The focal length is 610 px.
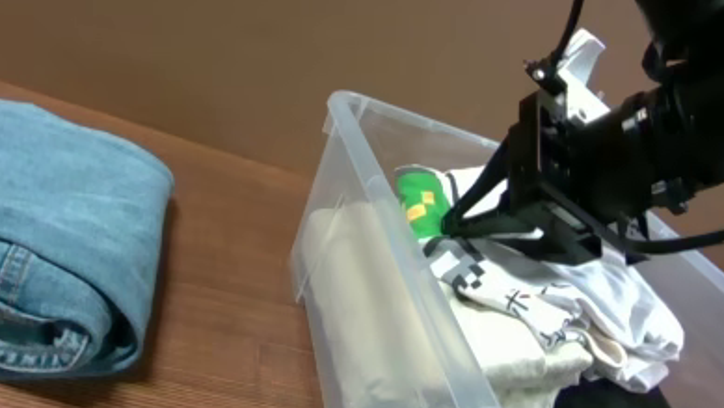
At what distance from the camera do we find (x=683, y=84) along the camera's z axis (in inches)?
11.79

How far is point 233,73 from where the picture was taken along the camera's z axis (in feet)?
1.86

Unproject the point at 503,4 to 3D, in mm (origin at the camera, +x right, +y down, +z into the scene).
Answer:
(125, -180, 579)

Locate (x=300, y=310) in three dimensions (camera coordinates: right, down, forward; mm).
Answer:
(-44, 76, 426)

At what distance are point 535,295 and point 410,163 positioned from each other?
160mm

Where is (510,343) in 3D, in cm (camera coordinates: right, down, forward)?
(7.7, 7.4, 33.1)

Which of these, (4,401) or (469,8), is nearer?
(4,401)

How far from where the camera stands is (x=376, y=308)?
11.91 inches

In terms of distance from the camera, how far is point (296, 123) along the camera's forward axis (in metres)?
0.60

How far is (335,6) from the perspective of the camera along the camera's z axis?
0.55 meters

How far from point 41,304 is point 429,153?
30.8 centimetres

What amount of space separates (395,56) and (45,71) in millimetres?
329

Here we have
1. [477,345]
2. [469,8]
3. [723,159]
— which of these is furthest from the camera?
[469,8]

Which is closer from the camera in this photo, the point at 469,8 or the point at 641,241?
the point at 641,241

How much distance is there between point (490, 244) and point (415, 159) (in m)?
0.12

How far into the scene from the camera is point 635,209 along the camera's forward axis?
33.3 centimetres

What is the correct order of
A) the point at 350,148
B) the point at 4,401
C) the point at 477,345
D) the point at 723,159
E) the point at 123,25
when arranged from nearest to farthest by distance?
1. the point at 4,401
2. the point at 723,159
3. the point at 477,345
4. the point at 350,148
5. the point at 123,25

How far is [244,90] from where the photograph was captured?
577 millimetres

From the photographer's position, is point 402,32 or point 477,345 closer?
point 477,345

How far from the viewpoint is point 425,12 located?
22.46 inches

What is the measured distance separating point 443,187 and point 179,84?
28.6 cm

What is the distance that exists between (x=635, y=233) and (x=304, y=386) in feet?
0.68

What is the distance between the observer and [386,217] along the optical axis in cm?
30.4
